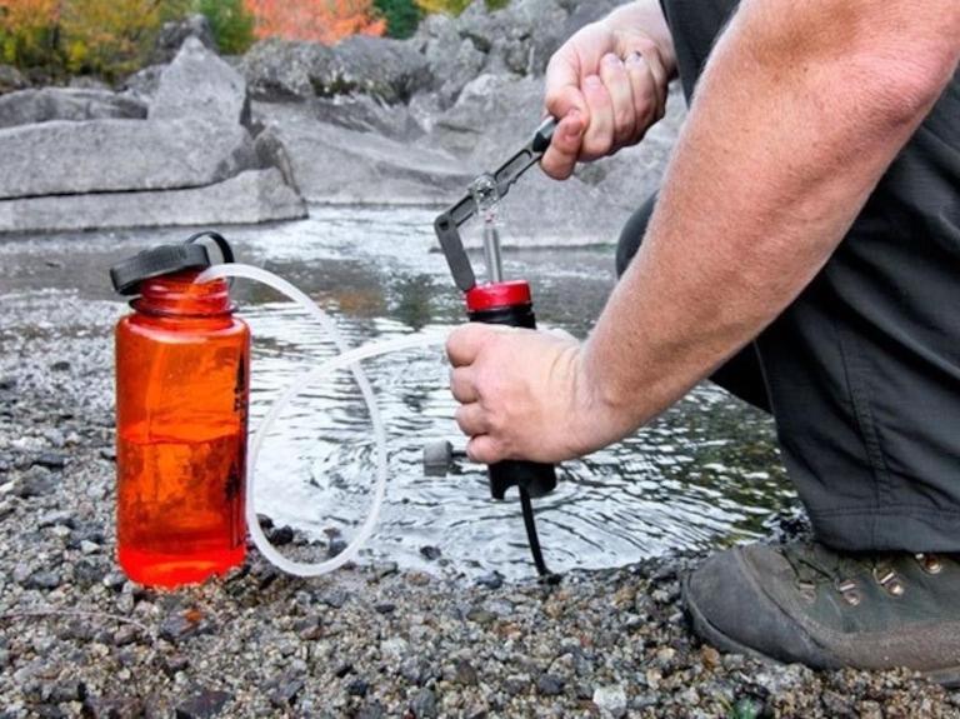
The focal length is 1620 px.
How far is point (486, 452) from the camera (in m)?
0.98
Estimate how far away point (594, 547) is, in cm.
114.5
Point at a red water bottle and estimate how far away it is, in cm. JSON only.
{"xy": [179, 419], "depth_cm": 102.6}
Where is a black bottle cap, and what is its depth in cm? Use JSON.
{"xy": [168, 261], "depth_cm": 98.9}
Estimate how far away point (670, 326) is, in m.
0.87
